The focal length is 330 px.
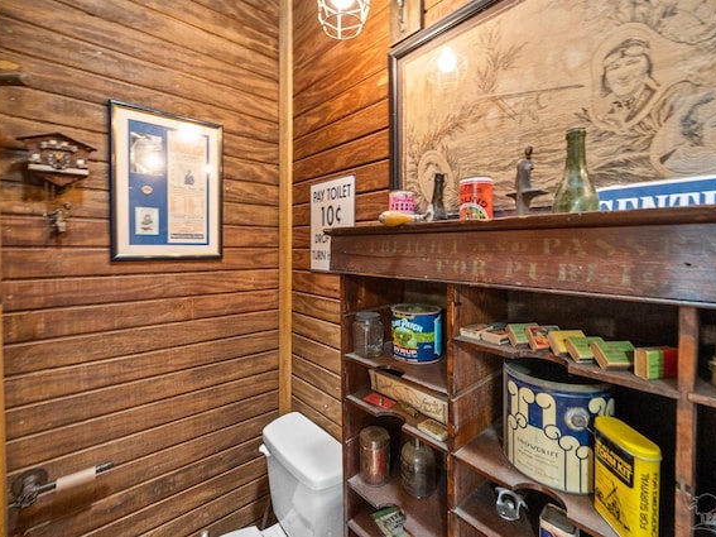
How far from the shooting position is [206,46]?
1.57 metres

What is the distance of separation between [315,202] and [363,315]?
0.77 meters

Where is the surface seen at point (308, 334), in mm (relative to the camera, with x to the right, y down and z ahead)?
(-255, 338, 1723)

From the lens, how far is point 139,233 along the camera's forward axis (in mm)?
1420

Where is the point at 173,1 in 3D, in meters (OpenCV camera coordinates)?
(-0.82, -1.18, 1.47)

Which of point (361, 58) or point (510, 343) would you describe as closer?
point (510, 343)

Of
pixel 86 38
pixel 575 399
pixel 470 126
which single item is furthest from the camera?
pixel 86 38

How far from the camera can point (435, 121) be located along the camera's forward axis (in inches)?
42.9

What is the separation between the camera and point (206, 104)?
157 centimetres

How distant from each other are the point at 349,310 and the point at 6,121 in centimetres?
135

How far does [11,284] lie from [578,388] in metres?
1.74

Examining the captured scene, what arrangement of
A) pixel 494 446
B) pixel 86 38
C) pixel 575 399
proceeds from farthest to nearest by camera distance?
1. pixel 86 38
2. pixel 494 446
3. pixel 575 399

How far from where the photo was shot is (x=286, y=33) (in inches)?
70.8

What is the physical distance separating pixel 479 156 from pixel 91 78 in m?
1.48

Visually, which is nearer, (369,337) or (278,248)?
(369,337)

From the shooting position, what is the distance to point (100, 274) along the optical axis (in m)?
1.34

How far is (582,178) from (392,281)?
67 cm

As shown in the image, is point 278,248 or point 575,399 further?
point 278,248

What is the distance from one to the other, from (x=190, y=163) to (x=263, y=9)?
95 cm

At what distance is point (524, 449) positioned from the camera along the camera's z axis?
692 mm

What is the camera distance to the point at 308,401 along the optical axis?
1710 mm

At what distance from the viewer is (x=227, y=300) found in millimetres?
1673

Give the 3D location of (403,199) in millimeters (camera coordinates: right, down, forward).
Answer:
(128, -196, 947)
